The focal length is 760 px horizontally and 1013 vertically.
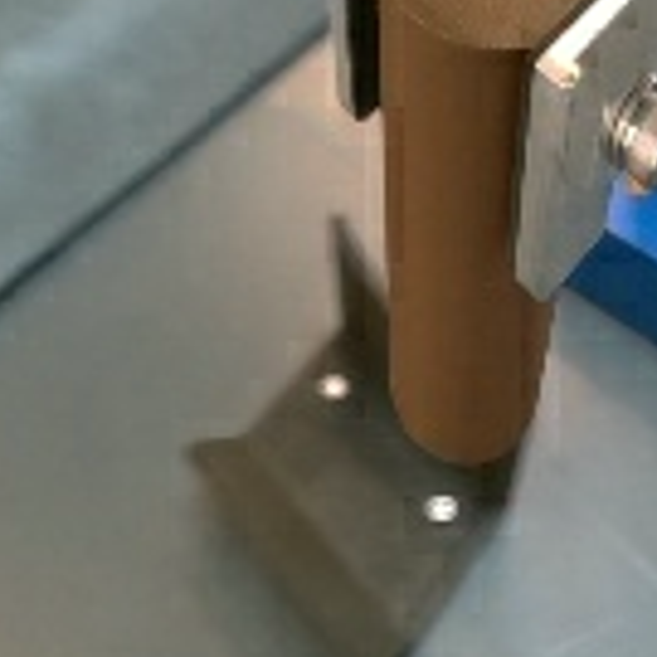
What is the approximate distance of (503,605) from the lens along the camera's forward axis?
0.36 meters

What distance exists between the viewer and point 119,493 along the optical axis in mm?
402

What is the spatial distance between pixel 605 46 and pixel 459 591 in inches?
11.65

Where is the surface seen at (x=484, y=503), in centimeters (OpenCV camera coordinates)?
(7.8, 6.6, 37.5)

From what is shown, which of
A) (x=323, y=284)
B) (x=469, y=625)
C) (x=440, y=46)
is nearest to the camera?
(x=440, y=46)

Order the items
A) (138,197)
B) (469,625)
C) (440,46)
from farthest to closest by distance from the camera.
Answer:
(138,197) → (469,625) → (440,46)

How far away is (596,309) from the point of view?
1.399 feet

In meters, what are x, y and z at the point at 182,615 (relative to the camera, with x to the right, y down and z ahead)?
(-0.068, 0.102, 0.373)

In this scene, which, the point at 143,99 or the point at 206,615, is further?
the point at 143,99

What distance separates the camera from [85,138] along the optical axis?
47.3cm

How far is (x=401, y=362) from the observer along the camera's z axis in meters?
0.17

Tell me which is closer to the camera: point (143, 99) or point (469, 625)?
point (469, 625)

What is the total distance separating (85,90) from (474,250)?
39.1cm

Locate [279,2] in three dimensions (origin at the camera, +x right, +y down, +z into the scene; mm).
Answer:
(-32, -168, 525)

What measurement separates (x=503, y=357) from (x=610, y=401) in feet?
0.89

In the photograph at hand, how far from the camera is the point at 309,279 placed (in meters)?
0.45

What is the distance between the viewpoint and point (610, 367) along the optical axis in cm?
41.0

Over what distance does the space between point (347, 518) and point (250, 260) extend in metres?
0.14

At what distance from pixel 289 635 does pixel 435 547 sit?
2.97 inches

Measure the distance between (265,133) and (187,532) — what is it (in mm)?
206

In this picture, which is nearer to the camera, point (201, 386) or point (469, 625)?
point (469, 625)

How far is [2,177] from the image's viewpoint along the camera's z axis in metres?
0.45

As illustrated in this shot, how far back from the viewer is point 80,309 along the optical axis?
1.486 ft
